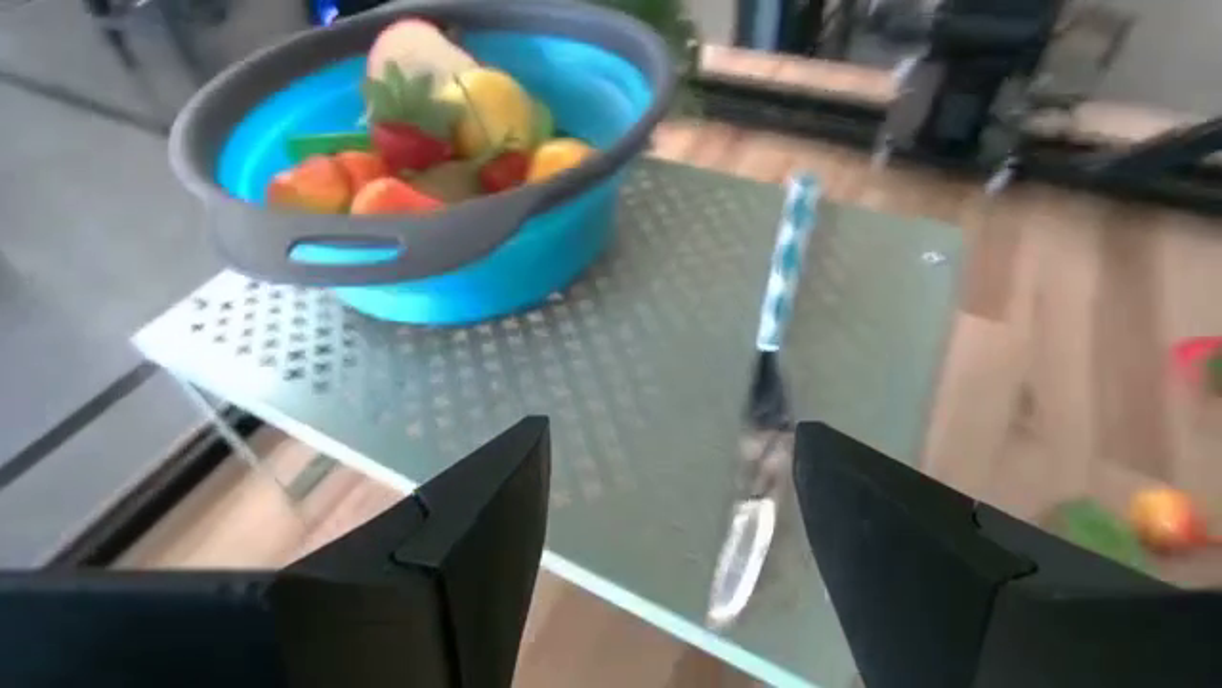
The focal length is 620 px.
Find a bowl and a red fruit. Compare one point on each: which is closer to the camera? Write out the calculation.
Bowl: pixel (537, 239), depth: about 22.5 cm
Red fruit: pixel (503, 172), depth: about 24.9 cm
Depths: 22.5 < 24.9
Answer: bowl
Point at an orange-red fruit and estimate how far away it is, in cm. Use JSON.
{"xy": [1165, 516], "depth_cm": 33.3}
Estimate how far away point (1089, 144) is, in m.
0.57
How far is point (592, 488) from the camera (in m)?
0.21
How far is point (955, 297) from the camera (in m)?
0.26
